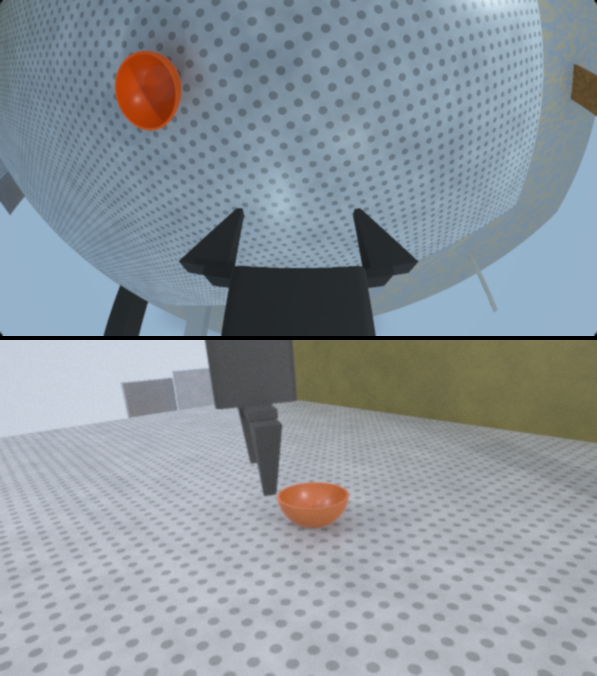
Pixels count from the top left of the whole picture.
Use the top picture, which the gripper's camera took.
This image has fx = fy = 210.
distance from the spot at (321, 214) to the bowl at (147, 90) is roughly 29.6 centimetres
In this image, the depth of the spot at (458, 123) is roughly 23.1 centimetres.
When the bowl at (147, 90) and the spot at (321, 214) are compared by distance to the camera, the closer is the bowl at (147, 90).
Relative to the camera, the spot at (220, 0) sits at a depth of 14.9 centimetres.
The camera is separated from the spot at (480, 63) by 17.9 centimetres.
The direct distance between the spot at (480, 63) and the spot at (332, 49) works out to 20.5 centimetres.
